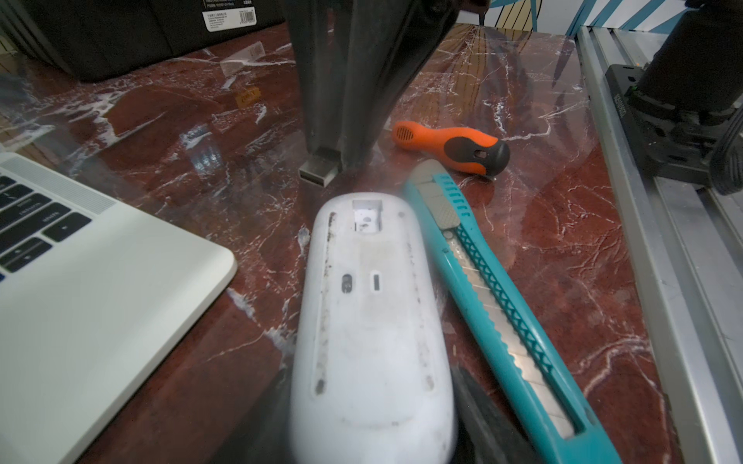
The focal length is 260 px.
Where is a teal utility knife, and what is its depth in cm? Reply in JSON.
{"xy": [555, 414], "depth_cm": 9.0}
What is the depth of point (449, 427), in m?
0.075
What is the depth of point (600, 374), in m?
0.105
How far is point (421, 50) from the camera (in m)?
0.113
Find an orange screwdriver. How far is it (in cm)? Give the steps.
Location: (470, 152)
Edges: (392, 130), (508, 161)
Apparent span = √((508 − 392)² + (161 − 130)²) = 120 px
Real span ≈ 8.5 cm
Depth = focal length × real span / apparent span = 260 × 8.5 / 120 = 18.4 cm
